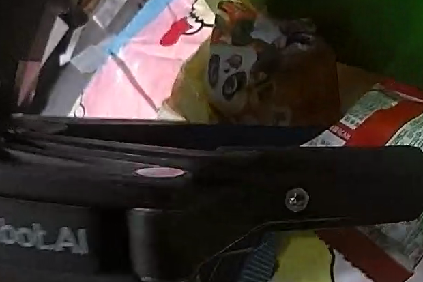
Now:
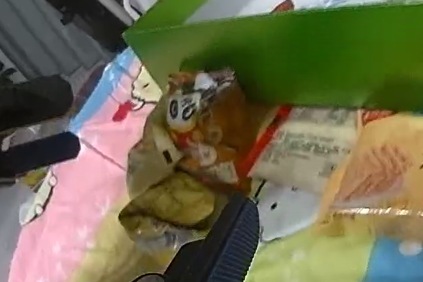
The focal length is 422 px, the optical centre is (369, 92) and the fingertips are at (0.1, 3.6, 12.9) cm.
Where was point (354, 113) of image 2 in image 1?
out of view
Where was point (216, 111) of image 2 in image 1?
[283, 81]
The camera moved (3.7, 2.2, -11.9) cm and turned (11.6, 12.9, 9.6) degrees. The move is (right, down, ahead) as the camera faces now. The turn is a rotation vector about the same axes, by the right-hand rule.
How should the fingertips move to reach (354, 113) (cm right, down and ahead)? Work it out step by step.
Same point in image 1: out of view, so can't triangulate
Depth ~ 26.5 cm
Right of the camera = (x - centre x) * depth / focal length = (354 - 369) * 26.5 / 422 = -0.9 cm
Down from the camera = (y - centre y) * depth / focal length = (113 - 92) * 26.5 / 422 = 1.3 cm
From the fingertips = (right, down, depth) - fingertips = (-0.9, 1.3, 26.5) - (0.1, 3.6, 12.9) = (-1.0, -2.3, 13.6) cm
Between the fingers? no
